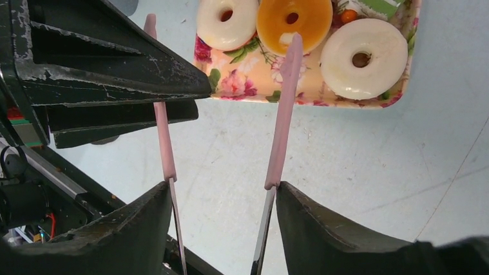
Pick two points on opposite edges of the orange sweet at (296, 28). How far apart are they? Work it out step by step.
Physical size: about 6.7 cm
Edge pixels: (256, 28), (329, 28)
Apparent size = 329 - 256 = 73 px
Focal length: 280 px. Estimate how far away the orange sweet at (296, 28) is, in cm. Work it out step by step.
Distance = focal length * physical size / apparent size = 280 * 6.7 / 73 = 25.7 cm
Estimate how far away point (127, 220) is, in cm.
9.2
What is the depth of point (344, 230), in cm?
8.1
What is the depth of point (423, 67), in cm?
24.8
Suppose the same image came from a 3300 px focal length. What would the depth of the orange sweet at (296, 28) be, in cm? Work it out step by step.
Distance = focal length * physical size / apparent size = 3300 * 6.7 / 73 = 302.9 cm
